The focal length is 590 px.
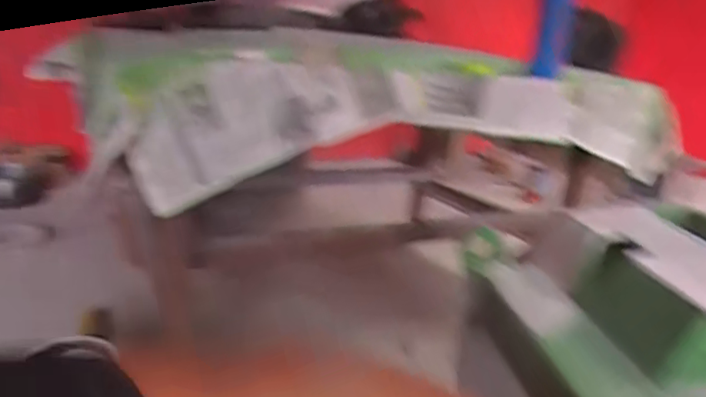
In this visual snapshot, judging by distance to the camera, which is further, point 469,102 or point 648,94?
point 648,94

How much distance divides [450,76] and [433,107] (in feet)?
0.243

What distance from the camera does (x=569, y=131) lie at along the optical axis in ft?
5.006

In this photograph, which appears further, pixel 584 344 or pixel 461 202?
pixel 461 202

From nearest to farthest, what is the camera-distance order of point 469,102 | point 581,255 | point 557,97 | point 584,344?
point 584,344, point 581,255, point 469,102, point 557,97

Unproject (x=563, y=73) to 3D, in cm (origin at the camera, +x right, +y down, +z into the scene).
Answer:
(51.6, -30.7, 143.6)

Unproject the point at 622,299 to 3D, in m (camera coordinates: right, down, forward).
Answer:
(0.230, 0.086, 0.500)

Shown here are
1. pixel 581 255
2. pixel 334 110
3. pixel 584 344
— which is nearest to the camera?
pixel 584 344

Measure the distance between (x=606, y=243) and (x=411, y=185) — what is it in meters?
1.705

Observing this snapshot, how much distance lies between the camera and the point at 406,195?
7.739 ft

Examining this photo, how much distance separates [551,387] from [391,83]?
0.766m

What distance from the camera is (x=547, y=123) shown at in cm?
148.5

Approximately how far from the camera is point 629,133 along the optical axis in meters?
1.568

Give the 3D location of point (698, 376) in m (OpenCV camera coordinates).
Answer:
(0.250, 0.129, 0.424)

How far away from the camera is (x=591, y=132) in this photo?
1539mm

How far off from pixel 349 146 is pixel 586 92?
1048 mm

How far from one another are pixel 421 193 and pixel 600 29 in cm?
103.0

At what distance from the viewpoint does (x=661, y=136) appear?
161.7 centimetres

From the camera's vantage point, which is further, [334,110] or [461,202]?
[461,202]

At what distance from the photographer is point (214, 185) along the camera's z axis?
1.074m

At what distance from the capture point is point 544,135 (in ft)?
4.949

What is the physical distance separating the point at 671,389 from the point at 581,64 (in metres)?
1.174

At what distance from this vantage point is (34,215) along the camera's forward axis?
7.784 ft
